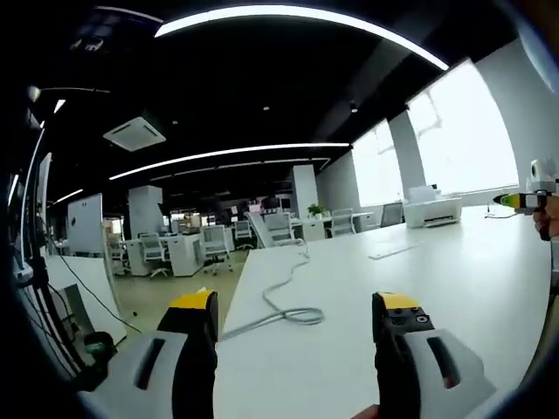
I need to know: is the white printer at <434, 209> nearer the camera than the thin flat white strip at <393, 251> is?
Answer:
No
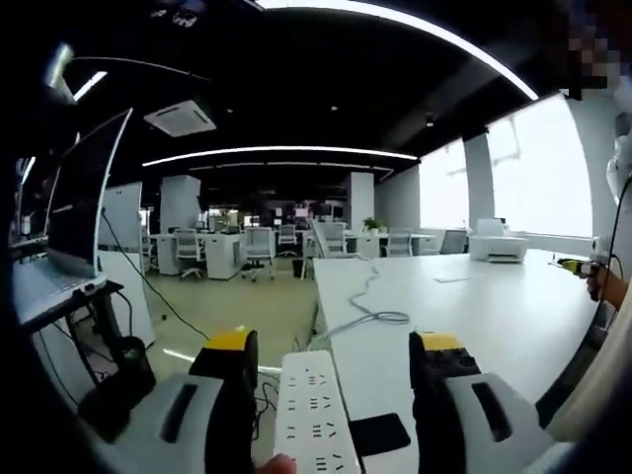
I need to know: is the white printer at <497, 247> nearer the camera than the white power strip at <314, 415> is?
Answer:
No
